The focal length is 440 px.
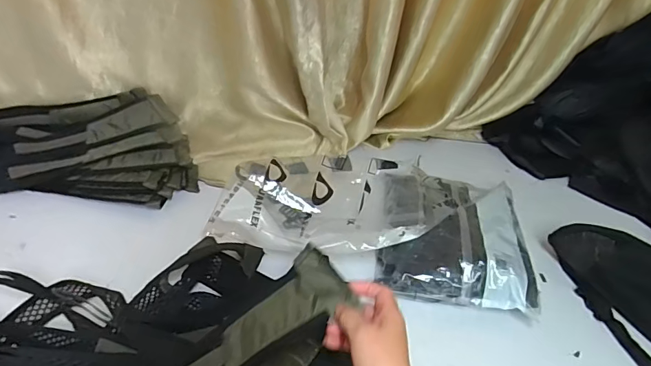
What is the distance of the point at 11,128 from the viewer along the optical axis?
840 millimetres

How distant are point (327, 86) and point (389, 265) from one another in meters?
0.485

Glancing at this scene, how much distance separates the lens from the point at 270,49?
84.7 cm

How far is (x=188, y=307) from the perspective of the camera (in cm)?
61.4

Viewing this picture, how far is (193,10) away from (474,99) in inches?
25.23

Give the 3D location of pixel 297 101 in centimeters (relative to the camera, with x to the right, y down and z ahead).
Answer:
(-5.8, -17.0, 90.6)

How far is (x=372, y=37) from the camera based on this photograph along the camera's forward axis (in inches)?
33.68

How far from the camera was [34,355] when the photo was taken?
1.671ft

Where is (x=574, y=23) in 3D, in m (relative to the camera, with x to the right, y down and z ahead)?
(0.532, -0.341, 0.931)

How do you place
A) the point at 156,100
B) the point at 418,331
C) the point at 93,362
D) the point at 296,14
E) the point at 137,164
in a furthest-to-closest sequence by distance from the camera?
the point at 156,100 > the point at 137,164 > the point at 296,14 > the point at 418,331 > the point at 93,362

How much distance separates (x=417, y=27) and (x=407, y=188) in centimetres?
32.5

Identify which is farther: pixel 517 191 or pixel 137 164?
pixel 517 191

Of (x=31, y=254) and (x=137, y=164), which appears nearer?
(x=31, y=254)

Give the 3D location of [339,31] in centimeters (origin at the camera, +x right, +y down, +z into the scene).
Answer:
(3.0, -32.3, 92.6)

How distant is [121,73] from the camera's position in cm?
90.0

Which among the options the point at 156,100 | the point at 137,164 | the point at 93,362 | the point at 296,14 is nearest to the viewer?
the point at 93,362

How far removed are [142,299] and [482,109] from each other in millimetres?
849

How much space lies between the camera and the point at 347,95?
1.015 meters

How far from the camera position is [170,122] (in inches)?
36.36

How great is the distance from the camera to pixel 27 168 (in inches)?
31.23

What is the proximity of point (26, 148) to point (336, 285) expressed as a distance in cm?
68.4

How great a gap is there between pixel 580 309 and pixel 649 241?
276 millimetres
